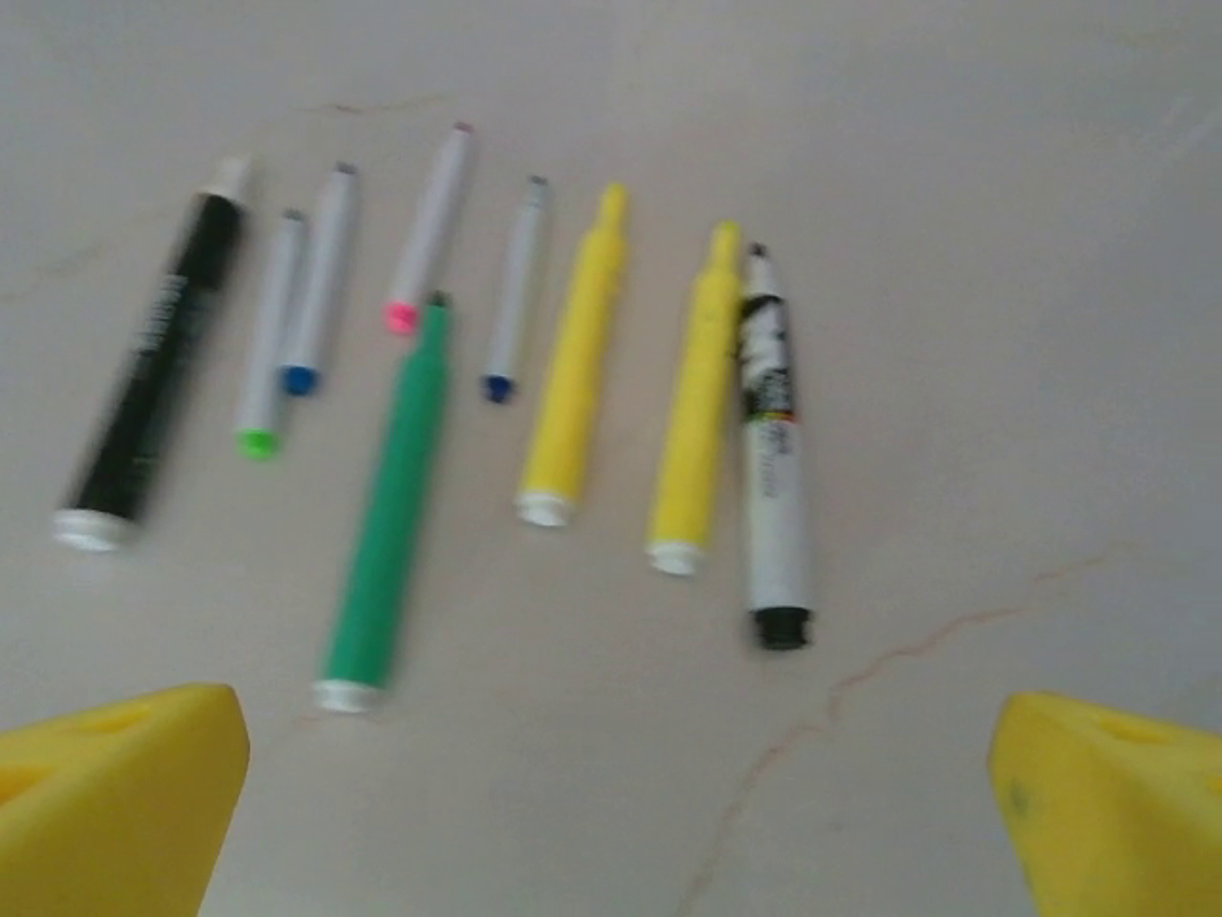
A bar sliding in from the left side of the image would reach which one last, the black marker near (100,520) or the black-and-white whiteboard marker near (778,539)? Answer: The black-and-white whiteboard marker
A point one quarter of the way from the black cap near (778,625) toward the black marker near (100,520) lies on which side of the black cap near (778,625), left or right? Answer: Left
